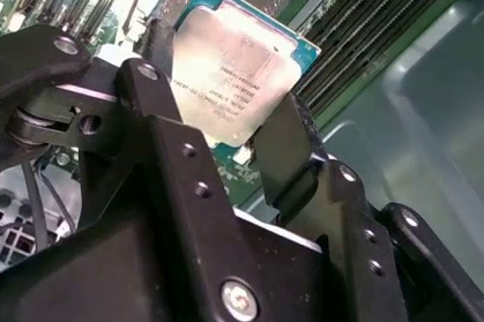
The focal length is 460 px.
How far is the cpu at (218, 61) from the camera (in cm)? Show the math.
Physical span ≈ 4.4 cm
Edge pixels: (174, 31), (278, 102)
Apparent span = √((278 - 174)² + (102 - 31)²) = 126 px
Depth = focal length · physical span / apparent span = 460 · 4.4 / 126 = 16.1 cm
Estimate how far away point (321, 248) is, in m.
0.098
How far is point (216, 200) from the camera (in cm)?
8.1
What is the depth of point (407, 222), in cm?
11.5
